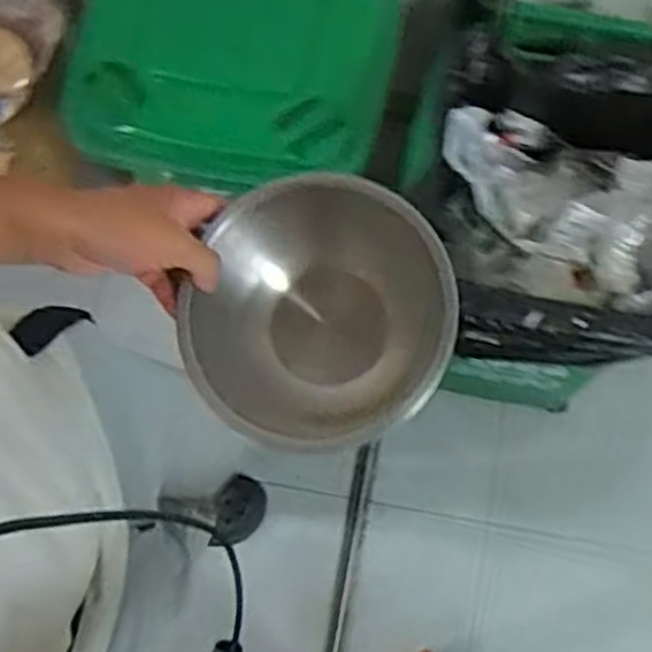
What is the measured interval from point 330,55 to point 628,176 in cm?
48.2

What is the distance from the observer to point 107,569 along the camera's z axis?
67.3cm

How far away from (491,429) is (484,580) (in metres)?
0.283

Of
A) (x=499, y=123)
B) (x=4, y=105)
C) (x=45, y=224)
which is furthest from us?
(x=4, y=105)

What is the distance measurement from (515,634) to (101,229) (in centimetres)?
126.1

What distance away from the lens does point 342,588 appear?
5.133 feet

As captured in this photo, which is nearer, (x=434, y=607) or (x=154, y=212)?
(x=154, y=212)

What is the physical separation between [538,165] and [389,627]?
0.858 m

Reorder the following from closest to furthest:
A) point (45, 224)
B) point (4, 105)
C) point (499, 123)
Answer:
point (45, 224) < point (499, 123) < point (4, 105)

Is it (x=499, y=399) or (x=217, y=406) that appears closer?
(x=217, y=406)

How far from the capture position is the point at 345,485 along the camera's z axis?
162.1cm

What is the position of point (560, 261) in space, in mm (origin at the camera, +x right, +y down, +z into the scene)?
(336, -92, 1212)

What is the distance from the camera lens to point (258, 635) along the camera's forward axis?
151.2 cm

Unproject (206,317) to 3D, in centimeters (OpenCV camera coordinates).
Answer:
(-8.6, -0.6, 61.7)

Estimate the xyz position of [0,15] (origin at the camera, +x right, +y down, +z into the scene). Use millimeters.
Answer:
(-574, -549, 1549)

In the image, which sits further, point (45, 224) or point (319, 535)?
point (319, 535)

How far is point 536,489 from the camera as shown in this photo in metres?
1.614

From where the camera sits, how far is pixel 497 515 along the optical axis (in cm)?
160.5

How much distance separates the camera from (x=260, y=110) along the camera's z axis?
1.114m

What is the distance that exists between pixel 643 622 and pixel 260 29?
1229mm

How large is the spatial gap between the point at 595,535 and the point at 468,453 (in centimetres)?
28.2

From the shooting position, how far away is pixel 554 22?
121.7cm

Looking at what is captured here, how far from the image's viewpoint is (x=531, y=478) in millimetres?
1618
